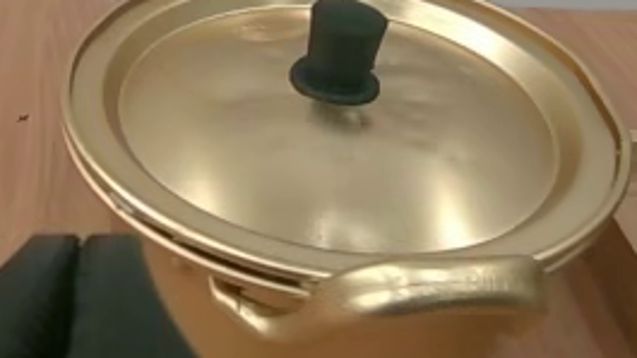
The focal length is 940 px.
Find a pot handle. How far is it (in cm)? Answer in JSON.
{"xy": [417, 287], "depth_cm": 19.5}
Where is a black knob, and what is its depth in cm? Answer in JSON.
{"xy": [347, 32], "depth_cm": 27.0}
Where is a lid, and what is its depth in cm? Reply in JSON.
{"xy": [234, 118], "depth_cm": 27.3}
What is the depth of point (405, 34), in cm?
32.4
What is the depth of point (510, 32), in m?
0.322
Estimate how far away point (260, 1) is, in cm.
33.5
